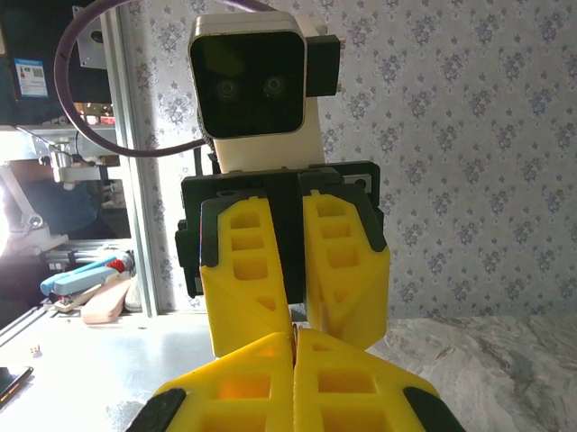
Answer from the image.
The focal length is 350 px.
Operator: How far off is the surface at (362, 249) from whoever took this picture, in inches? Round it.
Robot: 5 inches, roughly.
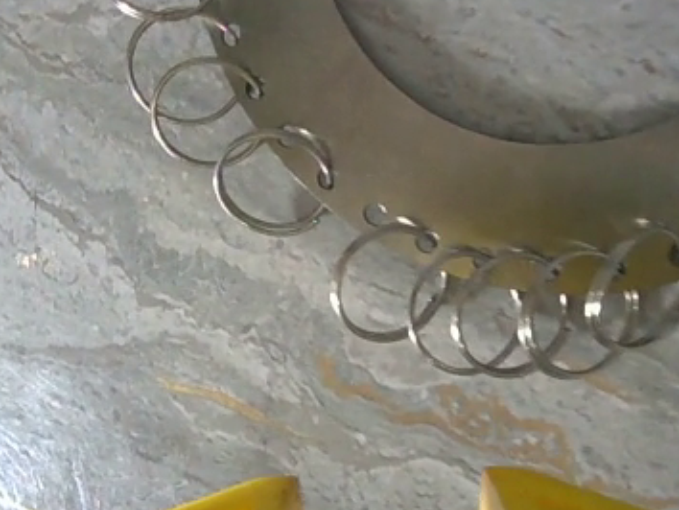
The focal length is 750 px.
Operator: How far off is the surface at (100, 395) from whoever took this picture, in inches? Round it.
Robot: 7 inches, roughly.
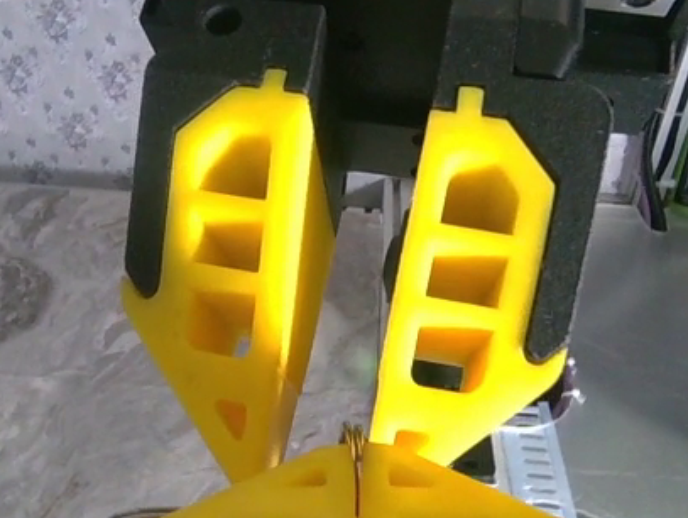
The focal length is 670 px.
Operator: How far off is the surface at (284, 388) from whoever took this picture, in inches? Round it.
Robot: 4 inches, roughly.
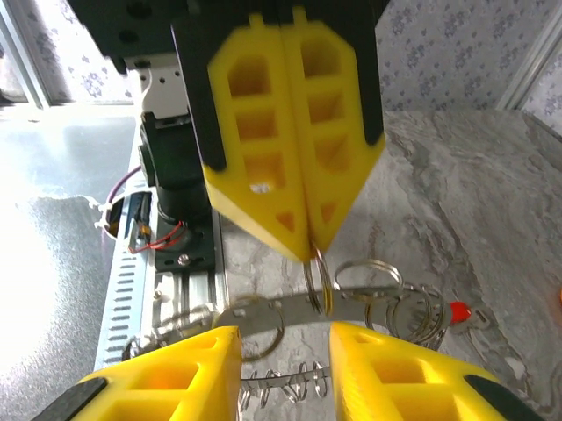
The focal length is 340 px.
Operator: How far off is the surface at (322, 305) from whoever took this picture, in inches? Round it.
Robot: 4 inches, roughly.
